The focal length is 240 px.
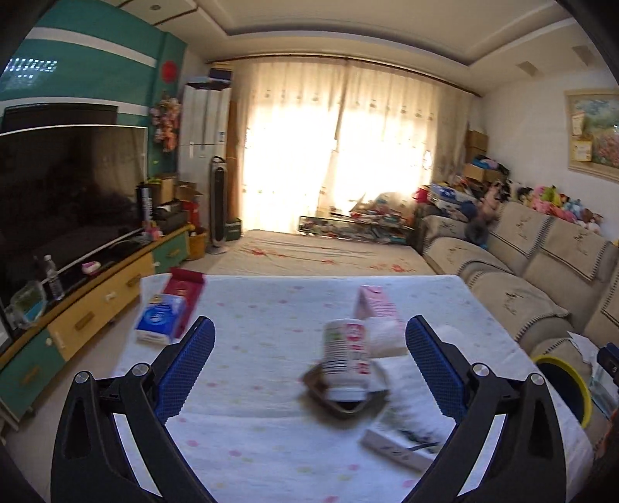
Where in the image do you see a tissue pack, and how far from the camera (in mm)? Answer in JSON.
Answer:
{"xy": [159, 317], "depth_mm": 266}

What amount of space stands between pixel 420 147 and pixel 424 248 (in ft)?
4.236

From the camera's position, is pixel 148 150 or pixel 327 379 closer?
pixel 327 379

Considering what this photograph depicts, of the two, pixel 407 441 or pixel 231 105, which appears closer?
pixel 407 441

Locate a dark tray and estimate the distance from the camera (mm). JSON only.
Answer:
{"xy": [340, 402], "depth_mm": 191}

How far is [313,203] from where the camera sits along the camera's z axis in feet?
9.192

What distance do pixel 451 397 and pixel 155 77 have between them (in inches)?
105.54

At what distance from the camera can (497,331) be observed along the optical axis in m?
0.315

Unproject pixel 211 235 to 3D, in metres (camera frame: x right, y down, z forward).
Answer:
(-0.990, -0.206, 2.330)

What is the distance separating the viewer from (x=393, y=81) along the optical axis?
6.991 feet

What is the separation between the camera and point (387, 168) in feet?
8.440

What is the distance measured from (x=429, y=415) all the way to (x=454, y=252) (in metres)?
1.776

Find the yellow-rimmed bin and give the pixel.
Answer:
[568,387]

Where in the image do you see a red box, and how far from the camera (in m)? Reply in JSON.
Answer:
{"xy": [183, 286], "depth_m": 0.352}

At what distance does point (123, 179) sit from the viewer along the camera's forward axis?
1327 millimetres

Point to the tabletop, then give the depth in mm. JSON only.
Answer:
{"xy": [262, 433], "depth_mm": 174}

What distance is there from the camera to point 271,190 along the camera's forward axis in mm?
2752

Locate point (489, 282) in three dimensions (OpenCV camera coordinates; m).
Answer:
(1.109, 0.164, 1.134)

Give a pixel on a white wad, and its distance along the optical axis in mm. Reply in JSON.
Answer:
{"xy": [387, 334], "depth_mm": 254}

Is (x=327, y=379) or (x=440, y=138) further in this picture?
(x=440, y=138)

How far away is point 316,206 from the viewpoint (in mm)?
2812

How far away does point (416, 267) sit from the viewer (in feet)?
6.286

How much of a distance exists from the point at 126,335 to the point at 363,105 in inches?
121.05
